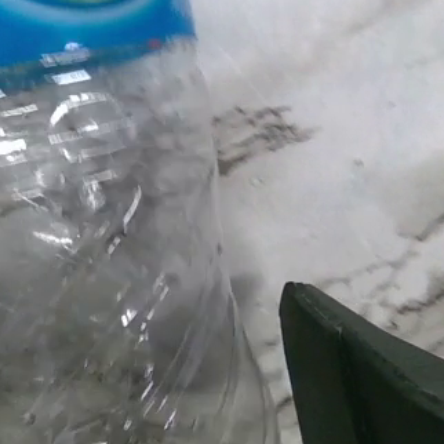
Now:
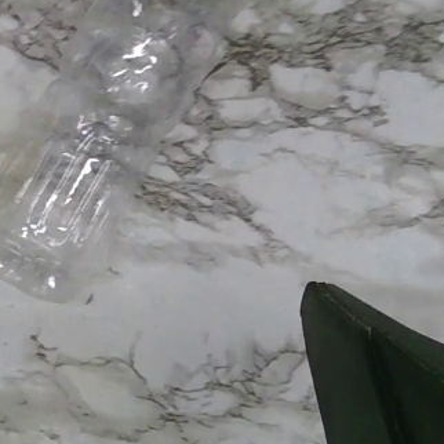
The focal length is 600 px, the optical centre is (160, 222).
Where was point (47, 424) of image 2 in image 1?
out of view
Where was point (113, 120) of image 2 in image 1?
out of view
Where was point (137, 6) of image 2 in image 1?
out of view
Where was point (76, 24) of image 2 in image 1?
out of view
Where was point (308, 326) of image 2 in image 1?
on the gripper
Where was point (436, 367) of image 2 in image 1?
on the gripper
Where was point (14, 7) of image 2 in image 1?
out of view
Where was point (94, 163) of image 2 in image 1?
out of view
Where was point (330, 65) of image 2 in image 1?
out of view
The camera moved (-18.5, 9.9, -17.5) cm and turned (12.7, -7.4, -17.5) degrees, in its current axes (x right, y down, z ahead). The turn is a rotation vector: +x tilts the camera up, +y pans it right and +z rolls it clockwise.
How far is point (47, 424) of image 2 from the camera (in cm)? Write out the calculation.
Same point in image 1: out of view, so can't triangulate
Estimated depth ≈ 31.7 cm
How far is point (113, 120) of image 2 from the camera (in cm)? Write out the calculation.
Same point in image 1: out of view, so can't triangulate
Estimated depth ≈ 32.3 cm
